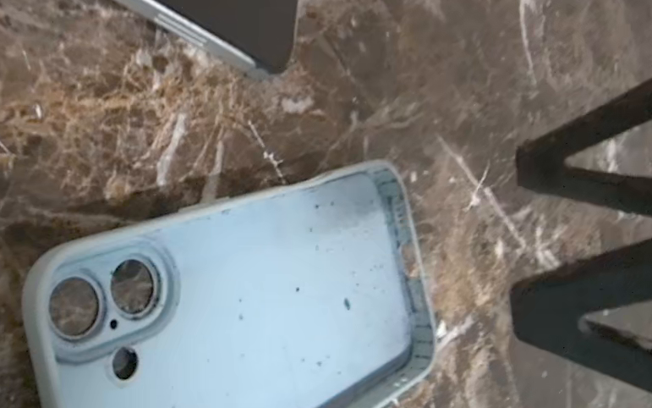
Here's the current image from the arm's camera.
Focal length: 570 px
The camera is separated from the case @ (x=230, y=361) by 163 millimetres.
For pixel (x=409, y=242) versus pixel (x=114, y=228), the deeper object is pixel (x=409, y=242).
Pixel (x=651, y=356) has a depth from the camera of 162 millimetres.
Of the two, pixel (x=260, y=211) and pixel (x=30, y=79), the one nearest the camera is pixel (x=30, y=79).
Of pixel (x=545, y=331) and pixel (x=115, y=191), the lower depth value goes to pixel (x=115, y=191).
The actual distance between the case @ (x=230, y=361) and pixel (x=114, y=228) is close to 51 millimetres.
